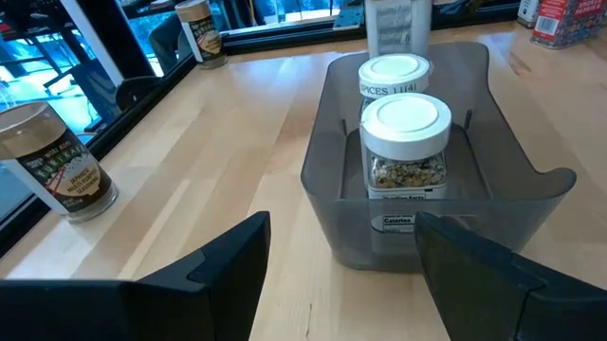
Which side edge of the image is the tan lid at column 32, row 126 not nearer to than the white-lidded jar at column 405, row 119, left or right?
Right

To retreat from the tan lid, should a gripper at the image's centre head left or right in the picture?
Right

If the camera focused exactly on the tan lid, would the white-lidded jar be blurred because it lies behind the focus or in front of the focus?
In front of the focus

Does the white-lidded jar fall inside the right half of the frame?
Yes

